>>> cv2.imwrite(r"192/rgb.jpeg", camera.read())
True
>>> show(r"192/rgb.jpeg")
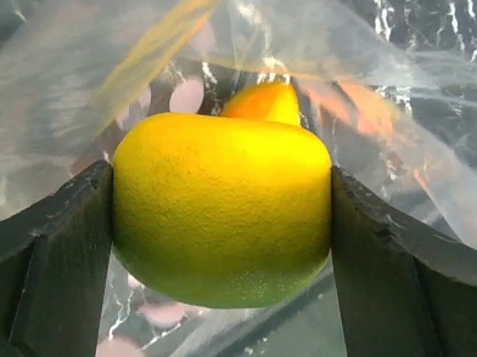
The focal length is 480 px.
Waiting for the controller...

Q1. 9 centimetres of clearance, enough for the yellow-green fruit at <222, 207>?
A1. Yes

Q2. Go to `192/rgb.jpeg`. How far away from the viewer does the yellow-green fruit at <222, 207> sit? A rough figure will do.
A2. 12 centimetres

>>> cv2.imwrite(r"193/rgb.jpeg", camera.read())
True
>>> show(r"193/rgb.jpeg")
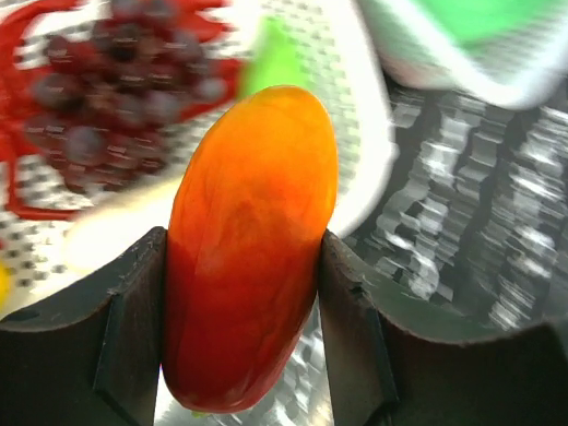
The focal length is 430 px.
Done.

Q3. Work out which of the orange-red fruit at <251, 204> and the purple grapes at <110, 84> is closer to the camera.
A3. The orange-red fruit

